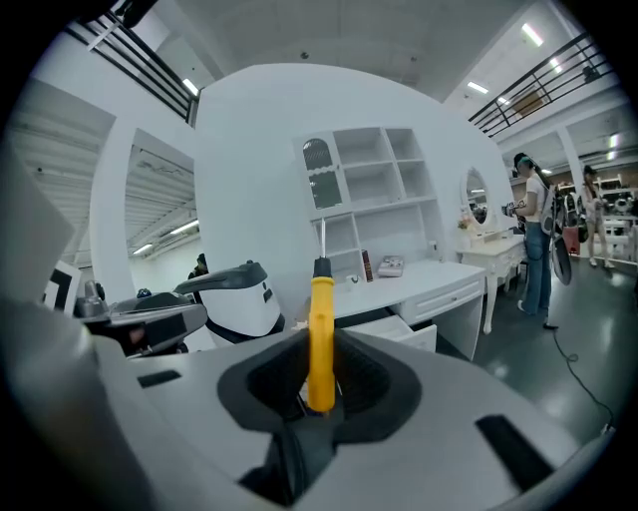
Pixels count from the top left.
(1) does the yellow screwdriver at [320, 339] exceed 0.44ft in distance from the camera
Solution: No
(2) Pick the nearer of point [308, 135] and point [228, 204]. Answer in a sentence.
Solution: That's point [308, 135].
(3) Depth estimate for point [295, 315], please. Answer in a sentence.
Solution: That's 4ft.
